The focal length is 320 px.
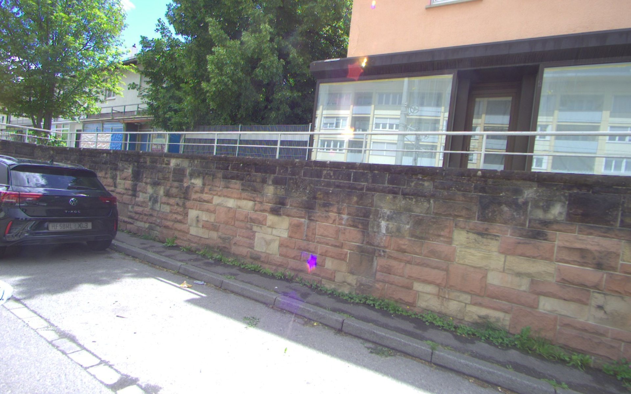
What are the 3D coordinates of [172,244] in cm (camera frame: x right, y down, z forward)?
(-294, 75, 662)

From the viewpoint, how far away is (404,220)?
4.21 m

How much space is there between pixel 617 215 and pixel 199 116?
10.3 meters

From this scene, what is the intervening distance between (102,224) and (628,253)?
23.5 feet

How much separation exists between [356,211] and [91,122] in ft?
80.1

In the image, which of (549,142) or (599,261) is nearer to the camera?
(599,261)

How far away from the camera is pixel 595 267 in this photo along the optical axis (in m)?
3.24

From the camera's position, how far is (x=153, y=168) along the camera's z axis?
711cm

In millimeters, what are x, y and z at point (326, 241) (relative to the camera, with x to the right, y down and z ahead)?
(142, 509, 4785)

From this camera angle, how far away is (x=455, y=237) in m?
3.91

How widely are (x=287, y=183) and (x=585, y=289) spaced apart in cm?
390

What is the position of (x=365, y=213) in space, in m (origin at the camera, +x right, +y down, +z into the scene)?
(0.67, 0.10, 4.47)

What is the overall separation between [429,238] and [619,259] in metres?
1.79

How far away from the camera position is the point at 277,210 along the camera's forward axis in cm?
527

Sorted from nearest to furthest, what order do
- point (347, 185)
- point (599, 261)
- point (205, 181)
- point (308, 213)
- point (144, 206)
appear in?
1. point (599, 261)
2. point (347, 185)
3. point (308, 213)
4. point (205, 181)
5. point (144, 206)

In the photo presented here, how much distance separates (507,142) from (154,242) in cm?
792

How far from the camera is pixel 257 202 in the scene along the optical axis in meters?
5.53

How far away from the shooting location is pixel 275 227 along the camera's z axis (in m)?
5.32

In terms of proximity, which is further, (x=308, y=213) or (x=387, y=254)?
(x=308, y=213)

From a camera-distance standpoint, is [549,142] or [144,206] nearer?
[549,142]

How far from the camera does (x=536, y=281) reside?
3.50 m

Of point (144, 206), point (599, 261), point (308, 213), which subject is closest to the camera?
point (599, 261)

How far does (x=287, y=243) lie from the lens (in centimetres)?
514
